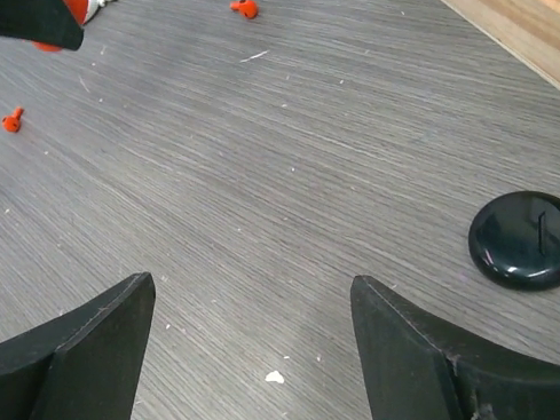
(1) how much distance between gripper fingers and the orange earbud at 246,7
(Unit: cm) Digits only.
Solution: 28.7
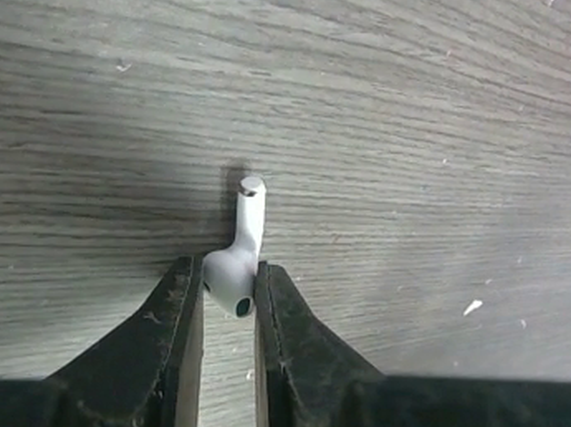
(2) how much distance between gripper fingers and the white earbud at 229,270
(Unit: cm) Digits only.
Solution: 0.3
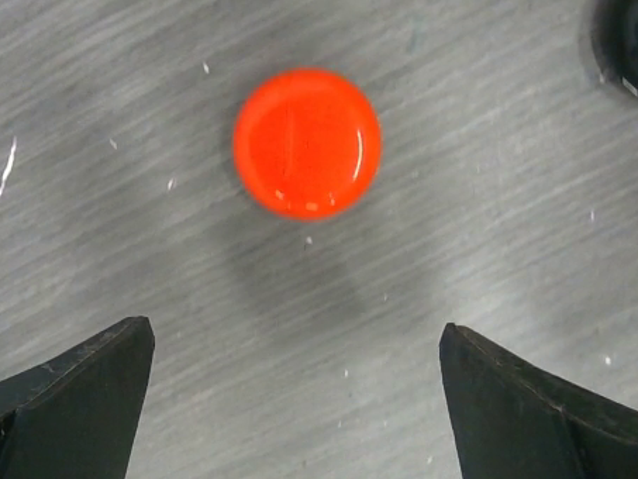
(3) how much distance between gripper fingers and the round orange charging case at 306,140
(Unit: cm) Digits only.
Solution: 6.5
